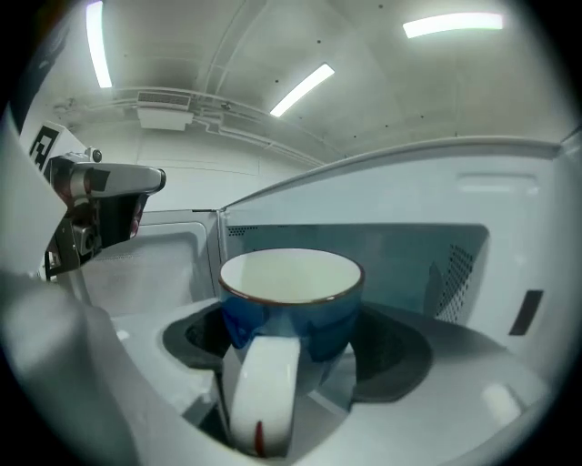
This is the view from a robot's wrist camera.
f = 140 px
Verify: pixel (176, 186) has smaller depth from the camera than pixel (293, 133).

Yep.

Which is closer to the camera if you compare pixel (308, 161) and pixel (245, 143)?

Between pixel (308, 161) and pixel (245, 143), the one that comes first in depth is pixel (245, 143).

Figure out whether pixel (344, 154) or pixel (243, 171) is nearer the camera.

Looking at pixel (243, 171) and pixel (344, 154), what sits nearer the lens is pixel (243, 171).

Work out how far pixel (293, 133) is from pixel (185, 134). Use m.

The 3D distance between pixel (293, 133) and pixel (185, 134) comes to 2.87 m.

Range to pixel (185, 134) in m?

In this image, the depth of pixel (185, 134) is roughly 2.14 m.

